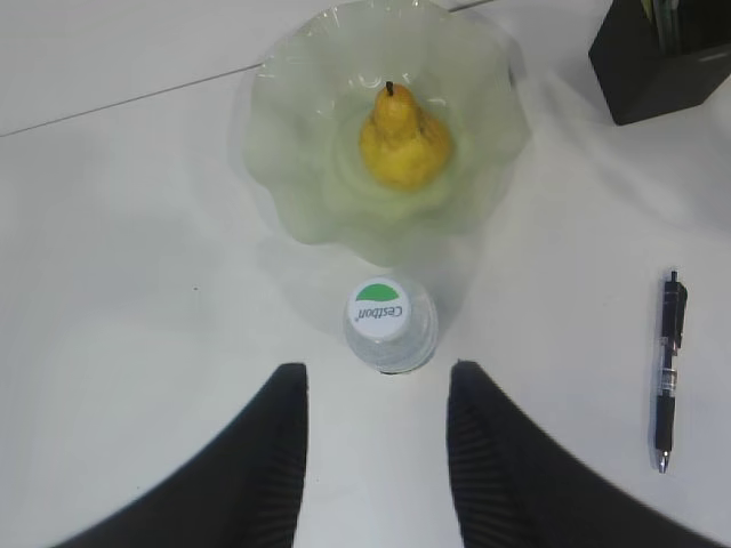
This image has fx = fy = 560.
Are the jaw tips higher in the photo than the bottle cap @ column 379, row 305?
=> no
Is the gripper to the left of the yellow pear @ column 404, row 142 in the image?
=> yes
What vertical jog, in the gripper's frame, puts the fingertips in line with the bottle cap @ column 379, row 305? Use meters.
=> 0.050 m down
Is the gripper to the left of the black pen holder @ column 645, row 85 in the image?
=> yes
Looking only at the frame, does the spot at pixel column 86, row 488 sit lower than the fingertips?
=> yes
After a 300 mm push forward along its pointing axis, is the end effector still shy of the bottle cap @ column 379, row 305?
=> no
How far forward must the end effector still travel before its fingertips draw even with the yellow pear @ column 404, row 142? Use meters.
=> ~0.316 m
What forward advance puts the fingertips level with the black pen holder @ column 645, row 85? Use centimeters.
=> ~32.4 cm
